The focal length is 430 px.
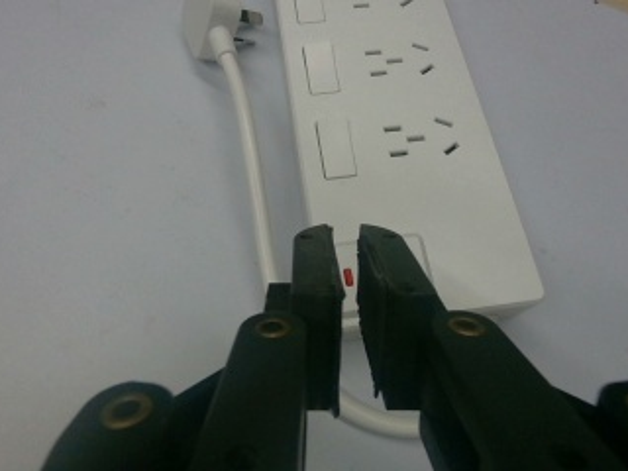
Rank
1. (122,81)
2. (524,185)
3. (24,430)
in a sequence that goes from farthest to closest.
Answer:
(122,81) > (524,185) > (24,430)

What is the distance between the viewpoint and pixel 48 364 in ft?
0.560

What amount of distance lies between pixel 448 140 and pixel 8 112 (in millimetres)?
221

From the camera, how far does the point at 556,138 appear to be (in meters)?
0.217

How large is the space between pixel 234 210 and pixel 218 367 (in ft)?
0.232

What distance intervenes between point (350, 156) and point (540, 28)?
0.509ft

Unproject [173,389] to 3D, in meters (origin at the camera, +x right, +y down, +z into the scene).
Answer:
(-0.056, 0.062, 0.168)

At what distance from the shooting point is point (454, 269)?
16.3 cm

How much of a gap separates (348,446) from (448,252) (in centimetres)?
8.4

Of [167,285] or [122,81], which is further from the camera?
[122,81]

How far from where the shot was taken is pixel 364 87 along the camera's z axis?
0.195 m

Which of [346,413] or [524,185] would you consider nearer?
[346,413]

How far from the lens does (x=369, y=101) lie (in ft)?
0.629

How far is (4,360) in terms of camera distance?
0.171m

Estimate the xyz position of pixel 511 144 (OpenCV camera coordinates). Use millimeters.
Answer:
(99, -46, 215)

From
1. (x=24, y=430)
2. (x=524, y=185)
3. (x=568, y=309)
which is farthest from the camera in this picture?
(x=524, y=185)

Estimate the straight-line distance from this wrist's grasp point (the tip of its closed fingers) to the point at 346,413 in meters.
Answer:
0.077

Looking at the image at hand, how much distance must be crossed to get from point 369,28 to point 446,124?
6.4 centimetres

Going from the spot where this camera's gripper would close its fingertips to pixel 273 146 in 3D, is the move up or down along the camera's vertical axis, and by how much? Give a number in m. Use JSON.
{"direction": "up", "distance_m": 0.053}

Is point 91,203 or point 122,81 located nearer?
point 91,203

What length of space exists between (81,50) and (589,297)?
0.940ft

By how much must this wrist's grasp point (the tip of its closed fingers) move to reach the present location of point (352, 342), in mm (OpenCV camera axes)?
(9, 36, 63)

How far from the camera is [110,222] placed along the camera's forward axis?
0.640ft

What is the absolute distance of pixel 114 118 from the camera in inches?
8.56

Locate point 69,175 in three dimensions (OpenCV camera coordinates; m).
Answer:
(-0.119, -0.029, 0.204)

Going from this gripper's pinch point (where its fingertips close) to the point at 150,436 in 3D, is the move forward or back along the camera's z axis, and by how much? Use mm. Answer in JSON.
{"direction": "back", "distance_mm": 56}

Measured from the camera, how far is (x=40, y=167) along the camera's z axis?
20.5cm
